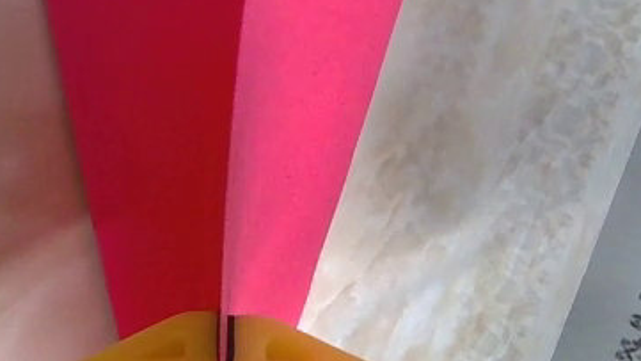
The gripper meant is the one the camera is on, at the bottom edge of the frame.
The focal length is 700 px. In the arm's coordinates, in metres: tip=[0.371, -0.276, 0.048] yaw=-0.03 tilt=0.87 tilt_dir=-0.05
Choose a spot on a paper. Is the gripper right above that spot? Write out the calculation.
Paper: at (222, 32)
Where the gripper would land: (74, 250)
Error right in the picture ≈ 0.025 m
Error up in the picture ≈ 0.033 m
Picture right, in the arm's axes = (cos(yaw), sin(yaw)) = (cos(-0.03), sin(-0.03)) = (1.000, -0.030)
Picture up, in the arm's axes = (-sin(yaw), cos(yaw)) = (0.030, 1.000)
Move = error right × picture right + error up × picture up = 0.025 × (1.000, -0.030) + 0.033 × (0.030, 1.000) = (0.026, 0.032) m
Target = tip + move = (0.371, -0.276) + (0.026, 0.032) = (0.397, -0.244) m
Length of the move = √(0.026² + 0.032²) = 0.041 m
Lined up (within 0.02 m)? 0.041 ≥ 0.02, so no
